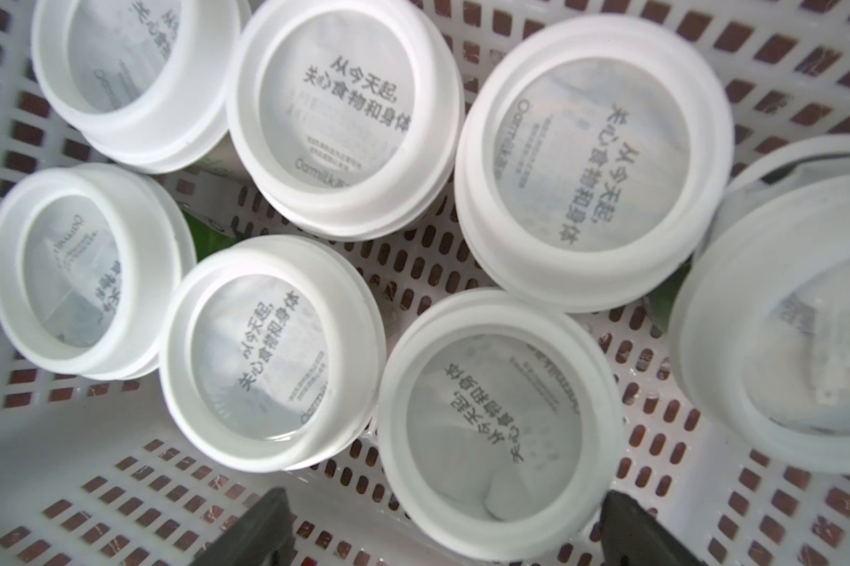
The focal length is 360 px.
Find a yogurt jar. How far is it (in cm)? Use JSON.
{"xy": [88, 245], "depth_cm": 13.0}
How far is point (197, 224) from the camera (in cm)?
14.1
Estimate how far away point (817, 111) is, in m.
0.10
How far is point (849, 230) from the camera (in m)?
0.08
